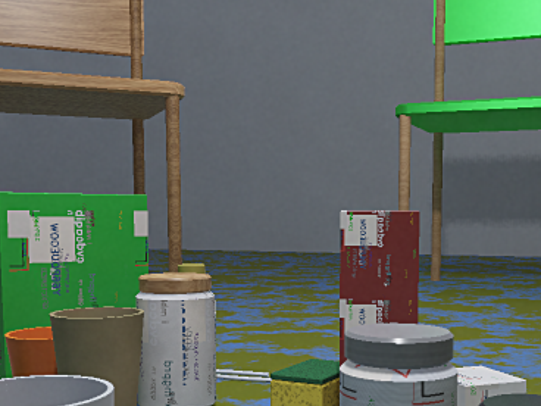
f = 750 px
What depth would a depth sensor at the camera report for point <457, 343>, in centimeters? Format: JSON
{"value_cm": 108.7}
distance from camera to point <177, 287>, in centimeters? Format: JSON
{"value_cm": 69.9}
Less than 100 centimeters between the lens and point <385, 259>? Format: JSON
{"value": true}
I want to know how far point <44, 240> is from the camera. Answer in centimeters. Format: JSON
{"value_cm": 75.1}
